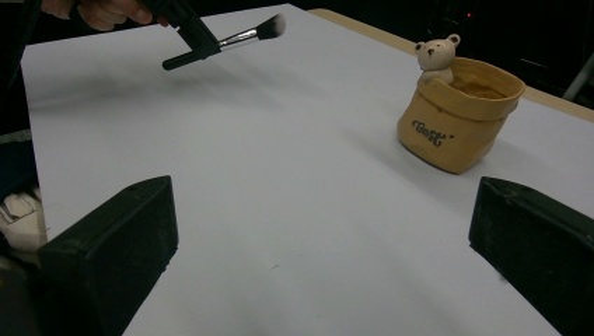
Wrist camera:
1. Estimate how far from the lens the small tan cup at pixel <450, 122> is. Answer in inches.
About 10 inches.
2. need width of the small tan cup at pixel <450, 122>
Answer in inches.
Around 3 inches, I'd say.
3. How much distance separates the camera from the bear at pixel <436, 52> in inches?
It's roughly 9 inches from the lens.
